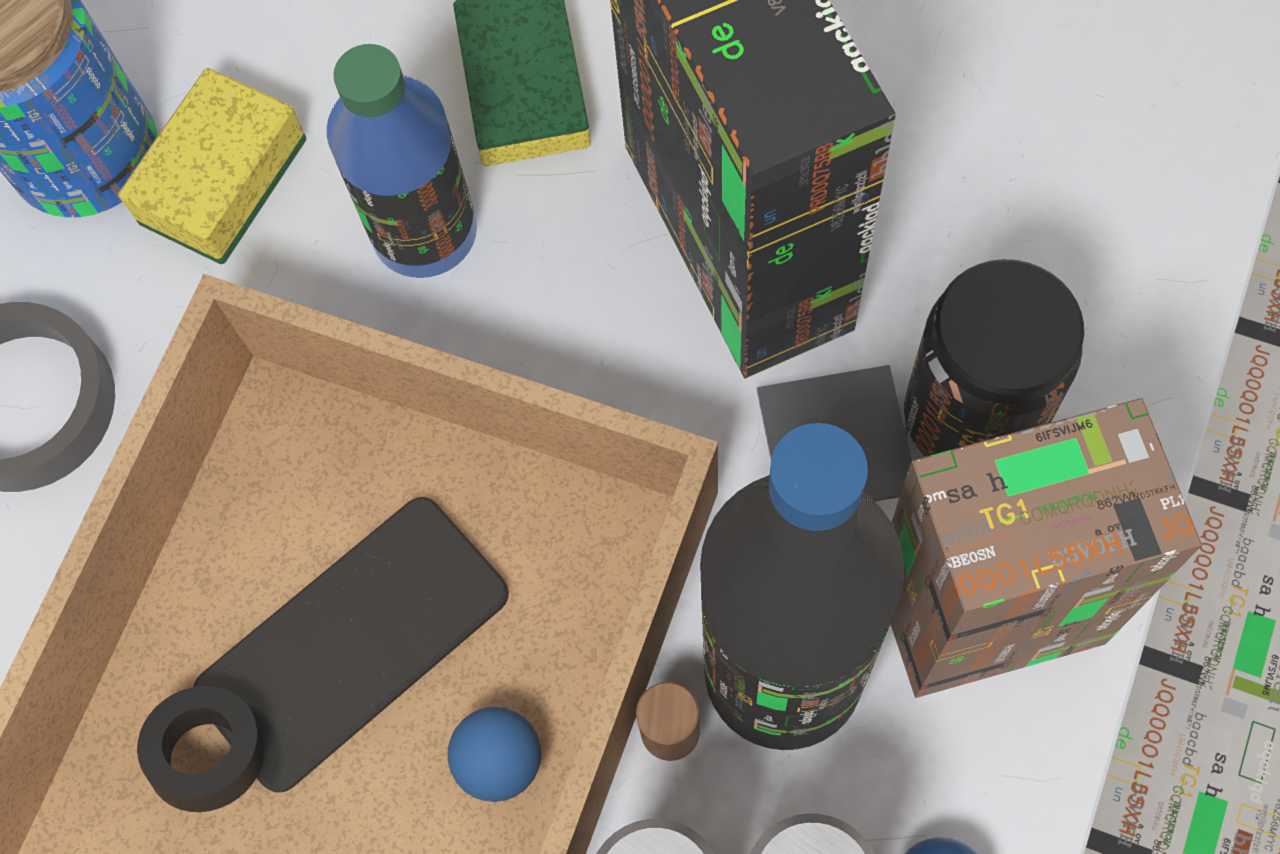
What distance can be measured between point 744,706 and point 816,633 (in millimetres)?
128

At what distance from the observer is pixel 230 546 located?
0.834 m

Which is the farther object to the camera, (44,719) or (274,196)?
(274,196)

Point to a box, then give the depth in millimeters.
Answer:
[1034, 545], 642 millimeters

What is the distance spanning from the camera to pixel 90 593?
2.538ft

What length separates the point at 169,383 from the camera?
78.7 cm

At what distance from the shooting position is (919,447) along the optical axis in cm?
82.9

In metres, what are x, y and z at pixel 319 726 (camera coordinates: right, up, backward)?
(-0.151, -0.141, -0.793)

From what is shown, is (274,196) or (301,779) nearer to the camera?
(301,779)

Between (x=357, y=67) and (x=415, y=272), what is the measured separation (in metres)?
0.150

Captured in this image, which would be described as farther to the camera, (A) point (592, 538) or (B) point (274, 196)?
(B) point (274, 196)

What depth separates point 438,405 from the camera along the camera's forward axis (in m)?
0.832

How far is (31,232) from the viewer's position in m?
0.903

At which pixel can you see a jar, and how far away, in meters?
(993, 356), 0.732 meters

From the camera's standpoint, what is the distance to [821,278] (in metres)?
0.779

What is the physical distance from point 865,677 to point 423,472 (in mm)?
259

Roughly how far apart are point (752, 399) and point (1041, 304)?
16.9 cm

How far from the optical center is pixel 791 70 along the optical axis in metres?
0.668

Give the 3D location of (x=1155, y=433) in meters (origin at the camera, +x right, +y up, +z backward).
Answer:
(0.200, -0.003, -0.655)
